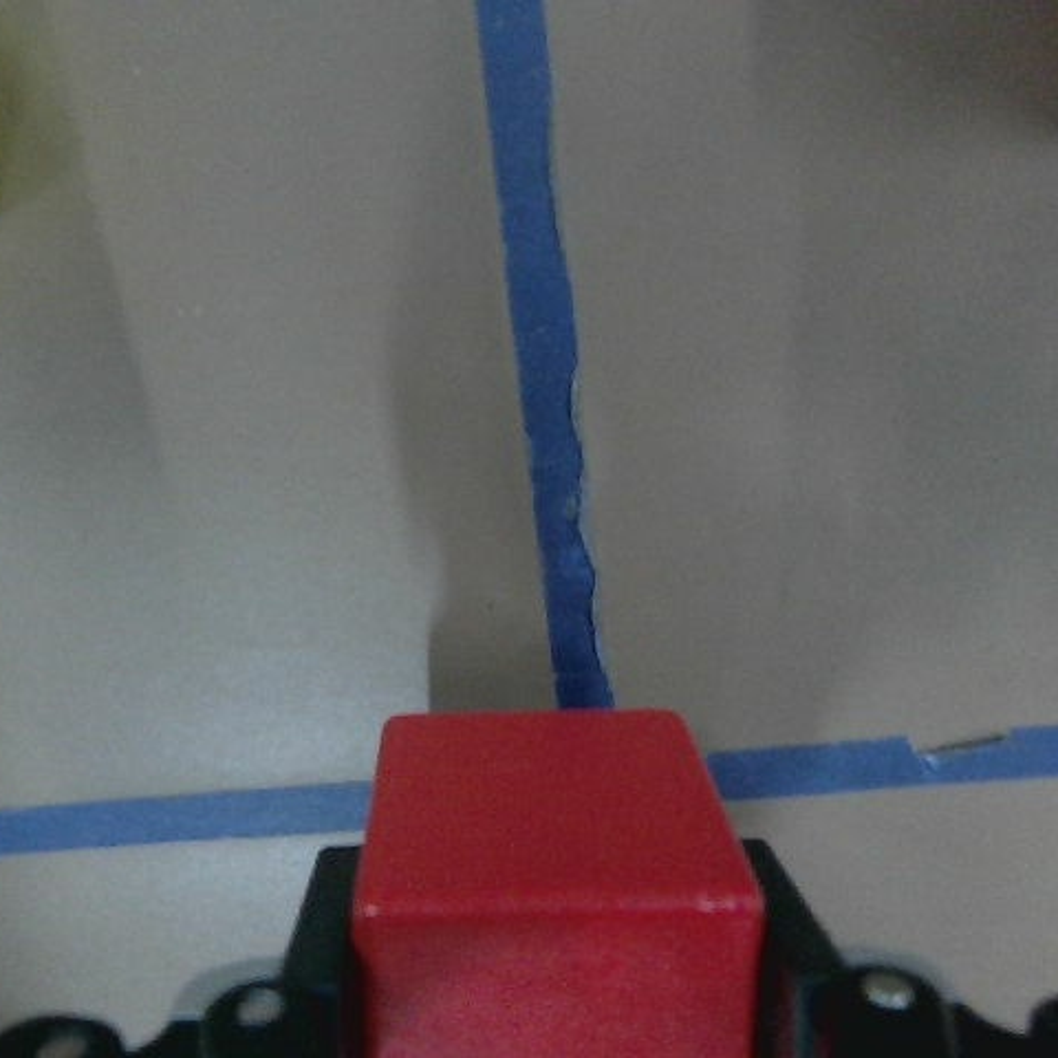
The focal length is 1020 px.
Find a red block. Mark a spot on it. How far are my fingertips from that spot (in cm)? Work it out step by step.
Where the fingertips would meet: pixel (541, 900), depth ≈ 16.0 cm
Red block: pixel (560, 904), depth ≈ 12.3 cm
Ahead = object depth - fingertip depth = 12.3 - 16.0 = -3.7 cm
Right of the fingertips ≈ -0.1 cm
Down from the fingertips ≈ -1.3 cm
Total distance = √(ahead² + right² + down²) = √((-3.7)² + (-0.1)² + (-1.3)²) = 3.9 cm
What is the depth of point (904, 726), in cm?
17.6
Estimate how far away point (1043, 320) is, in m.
0.155
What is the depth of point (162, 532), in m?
0.178
